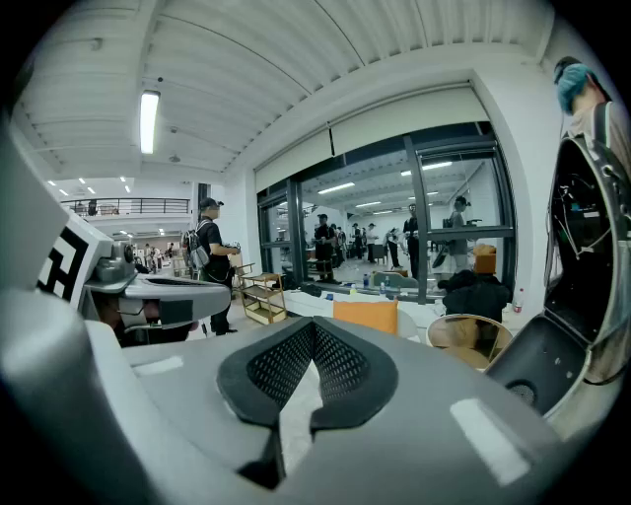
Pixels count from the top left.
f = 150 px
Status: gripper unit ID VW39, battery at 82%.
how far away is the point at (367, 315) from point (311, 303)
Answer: about 2.6 feet
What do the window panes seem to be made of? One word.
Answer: Glass
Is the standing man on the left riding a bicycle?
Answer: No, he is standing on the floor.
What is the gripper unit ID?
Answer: The gripper unit ID is VW39.
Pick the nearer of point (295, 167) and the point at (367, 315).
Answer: the point at (367, 315)
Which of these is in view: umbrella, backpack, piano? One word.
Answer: Backpack
